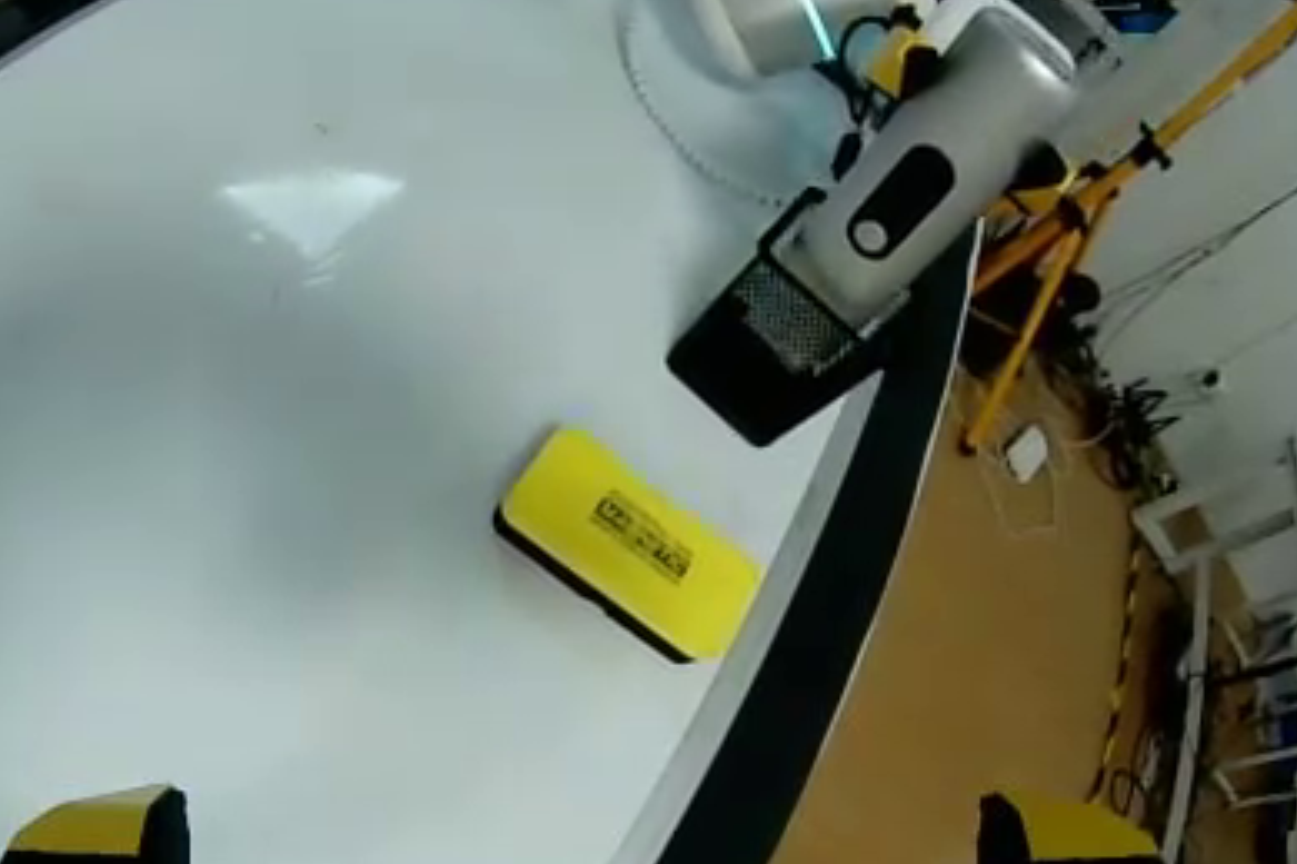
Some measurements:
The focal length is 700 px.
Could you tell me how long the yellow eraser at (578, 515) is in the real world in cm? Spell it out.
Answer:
eleven centimetres
